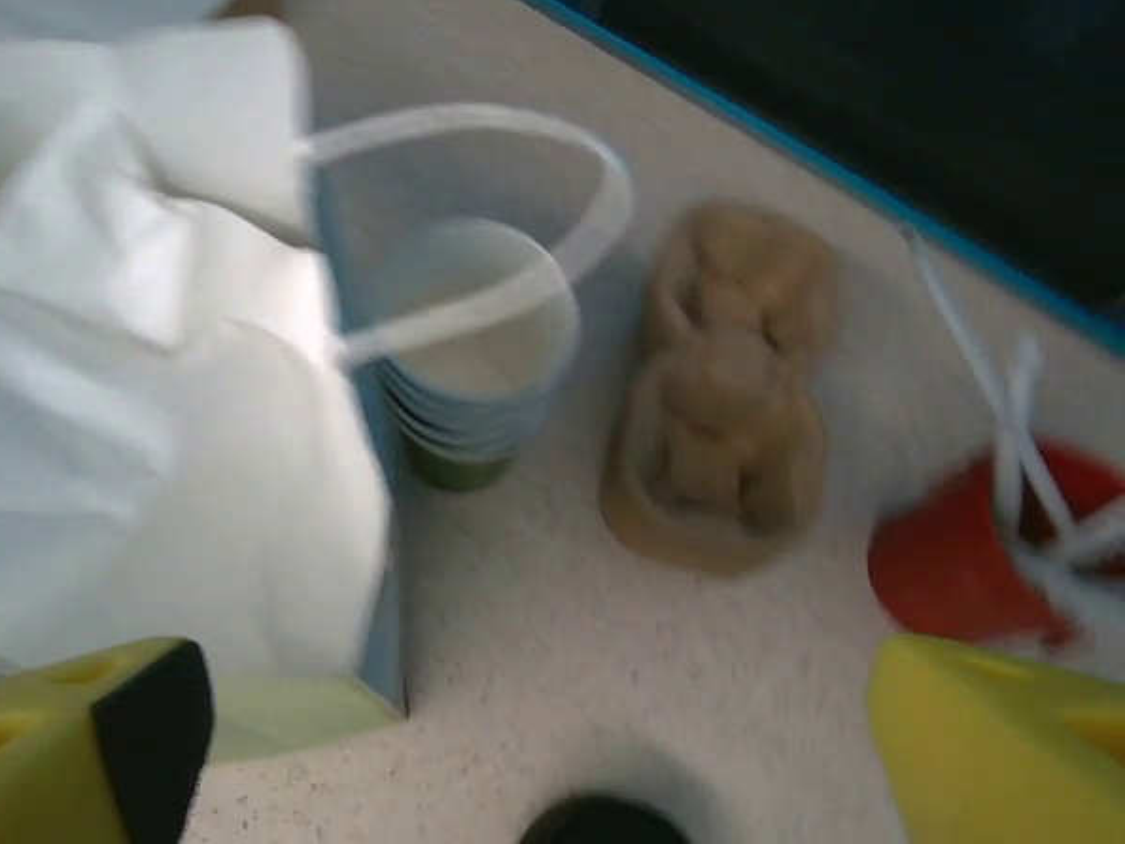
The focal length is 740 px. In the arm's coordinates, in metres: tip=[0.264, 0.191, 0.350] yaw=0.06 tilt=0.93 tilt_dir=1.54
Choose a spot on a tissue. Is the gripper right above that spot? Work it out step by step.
Tissue: pixel (125, 411)
Going straight down, the gripper lands at: (457, 746)
Offset right in the picture ~ -0.112 m
Offset up in the picture ~ 0.089 m
Picture right, in the arm's axes = (cos(yaw), sin(yaw)) = (cos(0.06), sin(0.06)) = (0.998, 0.060)
Picture up, in the arm's axes = (-sin(yaw), cos(yaw)) = (-0.060, 0.998)
Move = offset right * picture right + offset up * picture up = -0.112 * (0.998, 0.060) + 0.089 * (-0.060, 0.998) = (-0.117, 0.082) m
Target = tip + move = (0.264, 0.191) + (-0.117, 0.082) = (0.147, 0.273) m
Length of the move = sqrt((-0.117)**2 + 0.082**2) = 0.143 m
Lined up (within 0.02 m)? 0.143 >= 0.02, so no
